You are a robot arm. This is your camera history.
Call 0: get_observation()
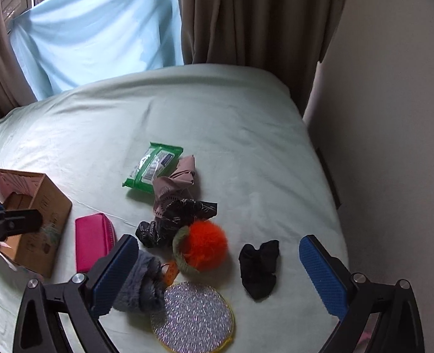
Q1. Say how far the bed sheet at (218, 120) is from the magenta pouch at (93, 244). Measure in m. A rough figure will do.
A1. 0.37 m.

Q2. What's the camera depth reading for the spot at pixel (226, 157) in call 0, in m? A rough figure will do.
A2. 0.37 m.

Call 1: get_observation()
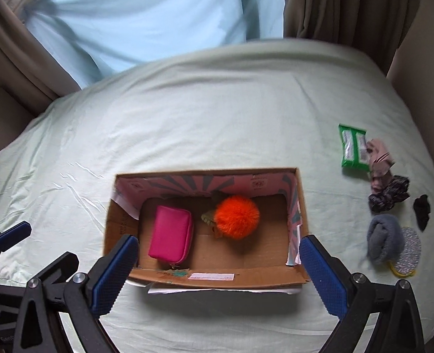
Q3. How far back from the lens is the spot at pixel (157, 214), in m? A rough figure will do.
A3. 0.33 m.

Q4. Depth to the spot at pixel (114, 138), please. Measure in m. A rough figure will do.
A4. 0.50 m.

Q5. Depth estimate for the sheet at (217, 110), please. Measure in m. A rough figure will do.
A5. 0.47 m.

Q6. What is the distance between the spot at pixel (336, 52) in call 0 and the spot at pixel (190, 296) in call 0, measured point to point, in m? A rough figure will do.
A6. 0.76 m.

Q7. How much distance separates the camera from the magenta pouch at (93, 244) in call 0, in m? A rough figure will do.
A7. 0.22 m.

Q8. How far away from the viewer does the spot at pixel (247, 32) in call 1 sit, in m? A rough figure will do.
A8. 0.73 m.

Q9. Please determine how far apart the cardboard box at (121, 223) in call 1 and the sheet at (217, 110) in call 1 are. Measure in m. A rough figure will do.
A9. 0.35 m.

